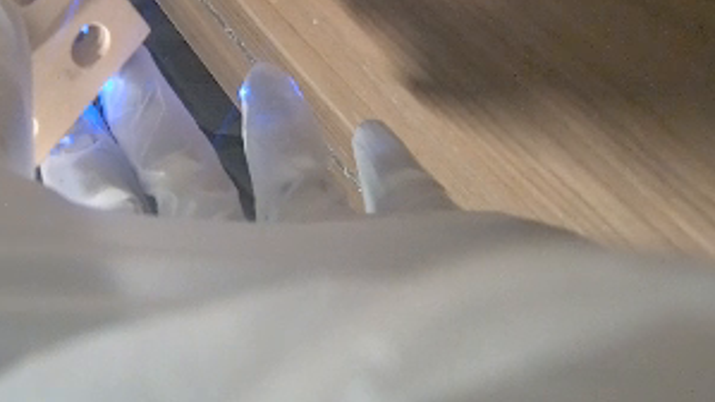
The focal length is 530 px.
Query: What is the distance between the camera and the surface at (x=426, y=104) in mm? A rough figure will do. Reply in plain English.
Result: Somewhere near 212 millimeters.
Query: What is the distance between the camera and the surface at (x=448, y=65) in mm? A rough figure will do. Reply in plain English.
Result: Somewhere near 182 millimeters.
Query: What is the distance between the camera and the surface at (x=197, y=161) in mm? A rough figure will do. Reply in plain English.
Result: Somewhere near 141 millimeters.
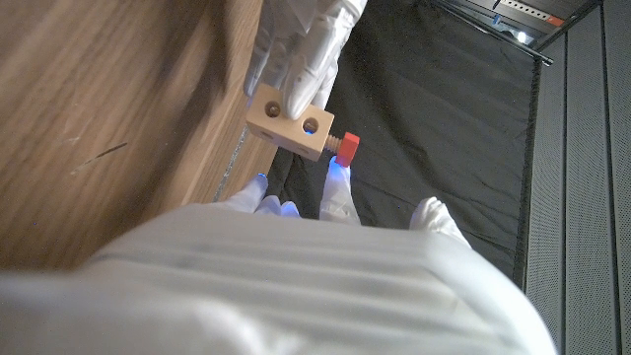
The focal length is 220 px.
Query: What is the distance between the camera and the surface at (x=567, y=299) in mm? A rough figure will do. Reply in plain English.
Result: Somewhere near 1057 millimeters.
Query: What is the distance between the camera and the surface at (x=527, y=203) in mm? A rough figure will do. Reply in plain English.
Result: Somewhere near 714 millimeters.
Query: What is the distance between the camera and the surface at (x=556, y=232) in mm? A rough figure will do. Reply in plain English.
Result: Somewhere near 1213 millimeters.
